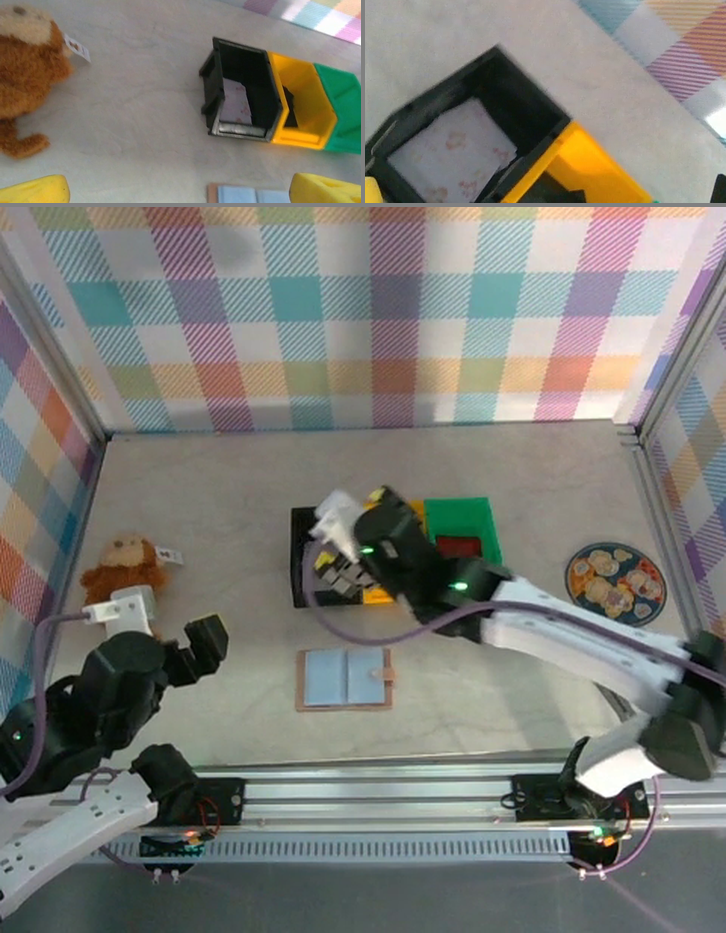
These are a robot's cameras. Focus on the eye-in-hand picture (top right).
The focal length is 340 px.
Q1. How far laterally do the gripper fingers have to travel to be aligned with the pale card at (447, 160)? A rough figure will do.
A1. The off-center distance of the pale card at (447, 160) from the gripper centerline is 10 cm to the left.

Q2. What is the forward (approach-axis) distance from the jaw tips to the pale card at (447, 160)? A rough figure will do.
A2. The approach depth from the fingertips to the pale card at (447, 160) is about 21 cm.

